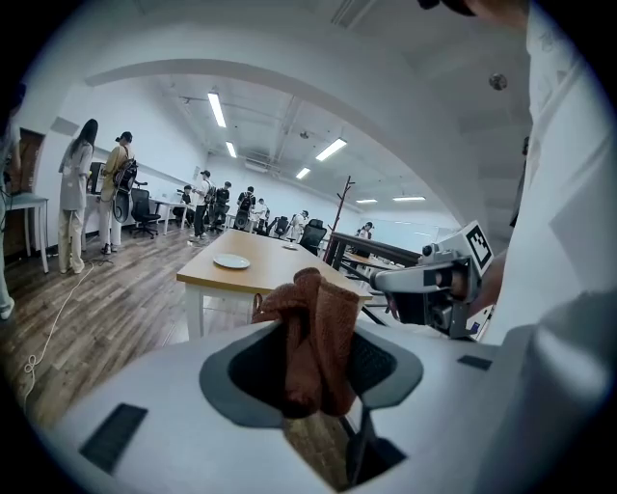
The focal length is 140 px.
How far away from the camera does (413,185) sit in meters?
4.284

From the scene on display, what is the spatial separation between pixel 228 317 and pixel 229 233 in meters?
0.806

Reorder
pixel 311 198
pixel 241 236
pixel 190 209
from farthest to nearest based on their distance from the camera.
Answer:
pixel 311 198 → pixel 190 209 → pixel 241 236

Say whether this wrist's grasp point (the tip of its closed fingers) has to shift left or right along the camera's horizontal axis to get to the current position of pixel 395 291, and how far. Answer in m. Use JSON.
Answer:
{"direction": "right", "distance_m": 0.095}

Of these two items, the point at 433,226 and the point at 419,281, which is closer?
the point at 419,281

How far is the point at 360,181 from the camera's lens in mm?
5671

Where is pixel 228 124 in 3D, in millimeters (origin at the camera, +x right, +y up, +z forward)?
(-2309, 3467, 3121)

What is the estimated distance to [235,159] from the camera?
511.9cm

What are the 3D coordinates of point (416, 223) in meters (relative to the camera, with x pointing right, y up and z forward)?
(4.025, 0.853, 4.679)

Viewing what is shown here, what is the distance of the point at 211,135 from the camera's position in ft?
11.841

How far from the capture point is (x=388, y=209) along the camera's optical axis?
5.762 metres

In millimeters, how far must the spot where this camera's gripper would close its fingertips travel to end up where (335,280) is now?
709

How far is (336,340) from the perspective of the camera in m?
0.079

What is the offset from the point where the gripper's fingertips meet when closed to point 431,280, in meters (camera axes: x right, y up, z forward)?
(0.133, 0.014, 0.027)

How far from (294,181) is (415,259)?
6.091 metres

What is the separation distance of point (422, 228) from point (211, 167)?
8.442 metres

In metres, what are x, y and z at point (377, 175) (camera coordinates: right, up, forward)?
(2.454, 2.554, 4.646)

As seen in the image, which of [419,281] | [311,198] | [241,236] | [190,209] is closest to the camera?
[419,281]

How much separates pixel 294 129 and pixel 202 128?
284.5 centimetres

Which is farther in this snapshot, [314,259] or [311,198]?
[311,198]

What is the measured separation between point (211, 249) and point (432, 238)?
588.0 cm

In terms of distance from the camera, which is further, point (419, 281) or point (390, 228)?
point (390, 228)

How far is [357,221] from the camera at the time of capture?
6.484 metres

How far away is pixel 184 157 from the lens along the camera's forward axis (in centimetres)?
320.2

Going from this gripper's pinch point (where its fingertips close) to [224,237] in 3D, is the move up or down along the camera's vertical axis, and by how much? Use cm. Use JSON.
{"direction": "up", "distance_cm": 11.4}

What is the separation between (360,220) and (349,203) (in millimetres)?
944

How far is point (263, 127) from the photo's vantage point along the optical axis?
345.4 centimetres
